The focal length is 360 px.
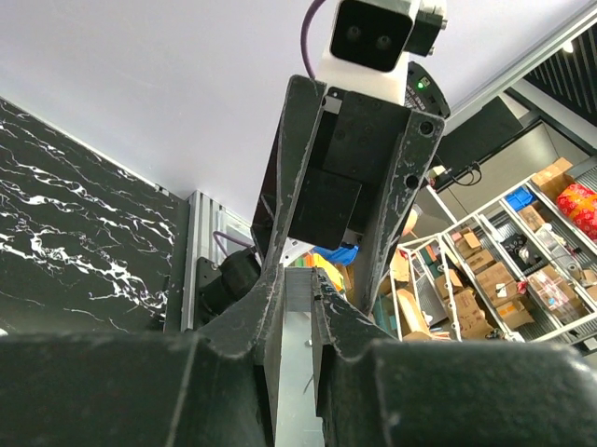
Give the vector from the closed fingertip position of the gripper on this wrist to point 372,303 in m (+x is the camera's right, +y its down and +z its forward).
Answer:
(0.036, 0.017, 0.024)

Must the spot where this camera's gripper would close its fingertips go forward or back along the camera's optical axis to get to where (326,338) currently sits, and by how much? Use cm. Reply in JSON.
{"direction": "back", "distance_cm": 7.5}

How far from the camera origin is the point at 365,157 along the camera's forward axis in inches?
8.90

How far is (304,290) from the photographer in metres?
0.150

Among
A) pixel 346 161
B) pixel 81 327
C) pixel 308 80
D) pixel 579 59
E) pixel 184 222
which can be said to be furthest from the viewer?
pixel 579 59

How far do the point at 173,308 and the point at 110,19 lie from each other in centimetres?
49.9

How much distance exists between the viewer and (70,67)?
0.638 metres

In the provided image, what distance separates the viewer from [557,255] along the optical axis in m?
3.427

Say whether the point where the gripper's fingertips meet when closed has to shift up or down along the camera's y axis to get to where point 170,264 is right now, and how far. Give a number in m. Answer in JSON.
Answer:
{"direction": "down", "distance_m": 0.051}

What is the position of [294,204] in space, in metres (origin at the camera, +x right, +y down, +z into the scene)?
(-0.003, -0.012, 0.192)

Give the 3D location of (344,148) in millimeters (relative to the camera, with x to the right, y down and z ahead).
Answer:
(28, -49, 225)

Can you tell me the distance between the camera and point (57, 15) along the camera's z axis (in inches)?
23.03

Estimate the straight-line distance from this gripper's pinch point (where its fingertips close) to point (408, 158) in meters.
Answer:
0.102

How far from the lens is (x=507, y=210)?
3840mm

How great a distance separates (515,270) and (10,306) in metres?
4.024

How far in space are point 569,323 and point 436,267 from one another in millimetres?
1233

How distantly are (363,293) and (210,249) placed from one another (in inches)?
25.70

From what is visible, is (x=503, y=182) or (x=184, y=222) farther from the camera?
(x=503, y=182)

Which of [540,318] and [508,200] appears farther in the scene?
[508,200]

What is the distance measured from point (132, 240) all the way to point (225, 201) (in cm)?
32.3

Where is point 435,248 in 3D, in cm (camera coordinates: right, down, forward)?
(148.5, 23.4, 398.4)

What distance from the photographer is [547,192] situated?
12.333ft

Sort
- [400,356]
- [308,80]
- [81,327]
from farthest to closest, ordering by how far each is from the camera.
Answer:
[81,327]
[308,80]
[400,356]

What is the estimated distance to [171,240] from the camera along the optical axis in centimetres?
71.2

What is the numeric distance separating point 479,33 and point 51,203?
0.855 m

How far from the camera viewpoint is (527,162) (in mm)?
4220

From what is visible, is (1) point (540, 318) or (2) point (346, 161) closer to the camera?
(2) point (346, 161)
